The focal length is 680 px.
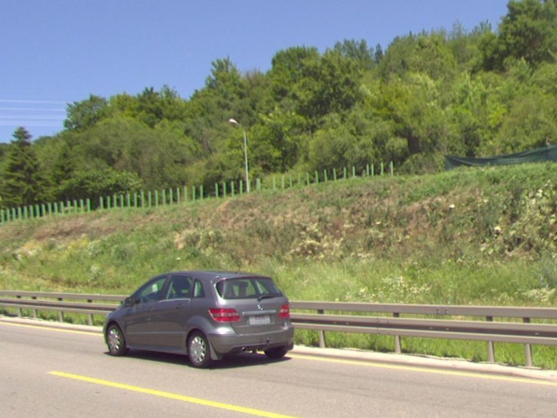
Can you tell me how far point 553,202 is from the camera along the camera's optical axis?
2518 cm

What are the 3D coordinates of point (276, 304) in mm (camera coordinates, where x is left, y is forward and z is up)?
(12, 10325, -1398)

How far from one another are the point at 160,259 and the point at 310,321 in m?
28.0

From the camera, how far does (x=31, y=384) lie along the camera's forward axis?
10404 millimetres

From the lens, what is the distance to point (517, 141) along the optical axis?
50061 mm

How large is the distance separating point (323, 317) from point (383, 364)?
1.33 meters

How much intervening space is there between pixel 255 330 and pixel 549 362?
473 centimetres

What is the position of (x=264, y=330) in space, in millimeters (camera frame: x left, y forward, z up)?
(198, 10186, -1753)

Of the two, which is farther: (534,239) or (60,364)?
(534,239)

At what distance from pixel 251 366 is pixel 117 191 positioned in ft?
185

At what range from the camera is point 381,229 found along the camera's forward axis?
30.3 metres

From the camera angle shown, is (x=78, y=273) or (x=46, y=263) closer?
(x=78, y=273)

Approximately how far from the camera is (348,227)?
3157 centimetres

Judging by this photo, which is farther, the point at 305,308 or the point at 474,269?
the point at 474,269

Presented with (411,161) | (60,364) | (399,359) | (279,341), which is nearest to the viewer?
(279,341)

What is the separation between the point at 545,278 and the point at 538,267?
351 centimetres

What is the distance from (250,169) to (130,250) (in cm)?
2191

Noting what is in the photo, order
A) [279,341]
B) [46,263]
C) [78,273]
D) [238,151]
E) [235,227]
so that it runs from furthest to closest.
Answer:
[238,151] > [46,263] > [78,273] > [235,227] > [279,341]

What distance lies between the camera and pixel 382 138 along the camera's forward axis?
168 feet

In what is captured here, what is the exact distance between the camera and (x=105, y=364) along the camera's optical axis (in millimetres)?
12521

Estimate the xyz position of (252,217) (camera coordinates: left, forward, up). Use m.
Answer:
(1.33, 38.17, -0.46)

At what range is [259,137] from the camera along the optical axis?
62304 millimetres

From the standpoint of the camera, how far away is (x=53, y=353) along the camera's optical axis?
14.8 meters
